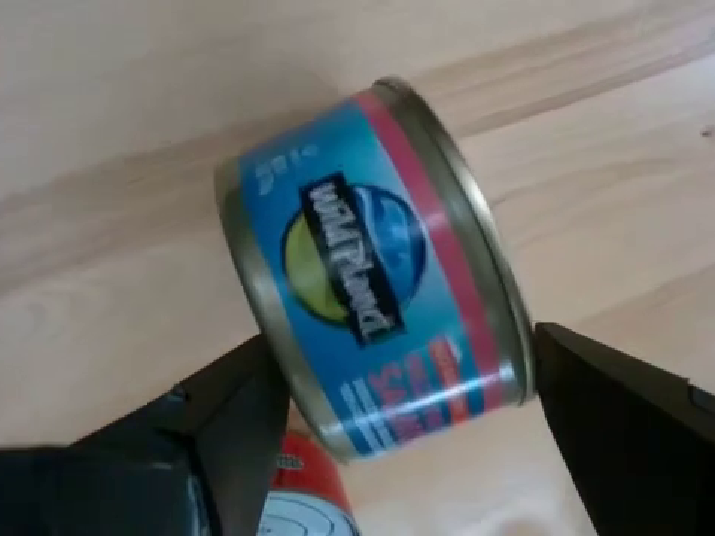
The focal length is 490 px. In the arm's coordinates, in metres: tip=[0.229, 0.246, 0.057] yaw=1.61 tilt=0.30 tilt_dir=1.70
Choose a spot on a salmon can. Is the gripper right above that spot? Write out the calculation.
Salmon can: at (373, 267)
Where the gripper would land: (404, 351)
Error right in the image ≈ -0.014 m
Error up in the image ≈ 0.027 m
Image right, in the arm's axes = (cos(yaw), sin(yaw)) = (cos(1.61), sin(1.61)) = (-0.039, 0.999)
Image up, in the arm's axes = (-sin(yaw), cos(yaw)) = (-0.999, -0.039)
Move = error right · image right + error up · image up = -0.014 · (-0.039, 0.999) + 0.027 · (-0.999, -0.039) = (-0.026, -0.015) m
Goal = tip + move = (0.229, 0.246) + (-0.026, -0.015) = (0.203, 0.231) m
Distance to move = √((-0.026)² + (-0.015)²) = 0.030 m
Lined up (within 0.02 m)? 0.030 ≥ 0.02, so no
